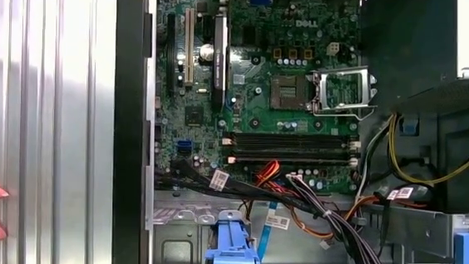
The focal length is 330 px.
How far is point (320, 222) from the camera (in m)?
0.402
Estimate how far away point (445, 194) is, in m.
0.388
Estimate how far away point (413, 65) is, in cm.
30.5
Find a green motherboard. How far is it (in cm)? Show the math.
Location: (283, 40)
Opposite edges: (255, 170), (258, 5)
Size in the image = sqrt((258 - 255)**2 + (170 - 5)**2) = 165 px
Actual size ~ 19.5 cm
Depth = focal length * actual size / size in the image = 330 * 19.5 / 165 = 39.0 cm
